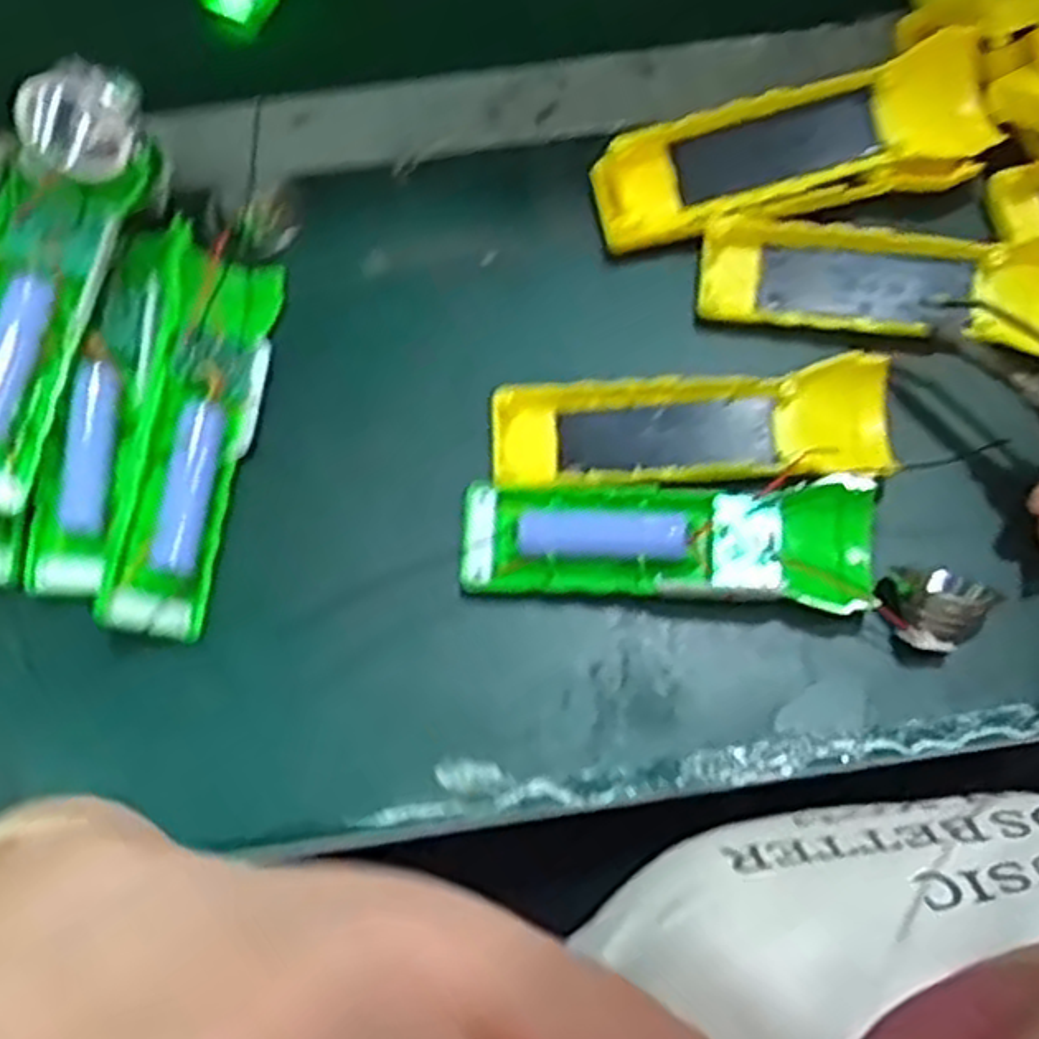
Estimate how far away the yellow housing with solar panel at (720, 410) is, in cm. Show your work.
Opposite edges: (489, 428), (887, 410)
Real size: about 16.4 cm
Size in the image = sqrt((887 - 489)^2 + (428 - 410)^2) = 398 px
Focal length: about 1120 px
Distance = focal length * real size / size in the image = 1120 * 16.4 / 398 = 46.2 cm
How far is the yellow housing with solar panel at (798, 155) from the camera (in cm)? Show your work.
Opposite edges: (598, 221), (982, 95)
Real size: about 17.7 cm
Size in the image = sqrt((982 - 598)^2 + (221 - 95)^2) = 404 px
Distance = focal length * real size / size in the image = 1120 * 17.7 / 404 = 49.1 cm
